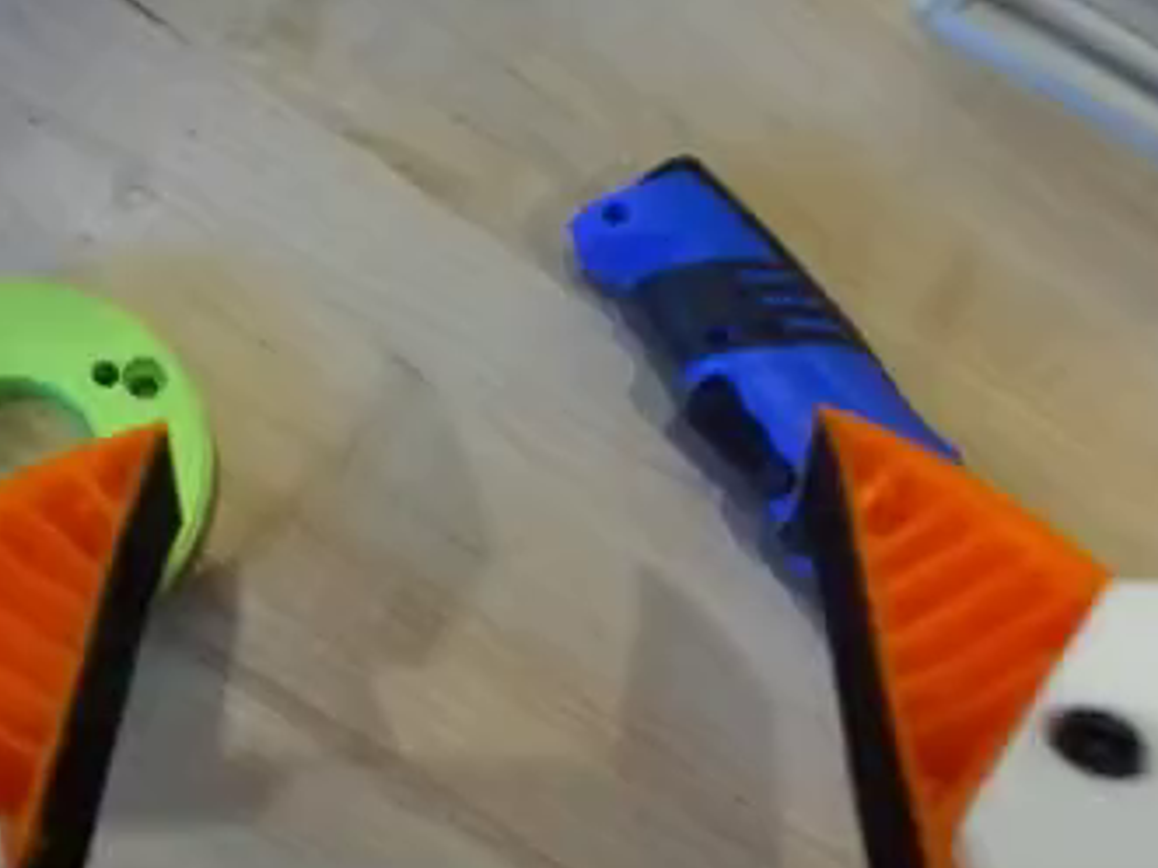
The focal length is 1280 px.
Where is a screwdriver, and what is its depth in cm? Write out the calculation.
Location: (760, 369)
Edge pixels: (677, 406), (821, 295)
Apparent span = √((821 − 677)² + (406 − 295)²) = 182 px
Physical span ≈ 4.6 cm
Depth = focal length × physical span ÷ apparent span = 1280 × 4.6 ÷ 182 = 32.4 cm
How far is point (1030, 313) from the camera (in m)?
0.39
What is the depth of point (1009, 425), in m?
0.37
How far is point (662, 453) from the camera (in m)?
0.35
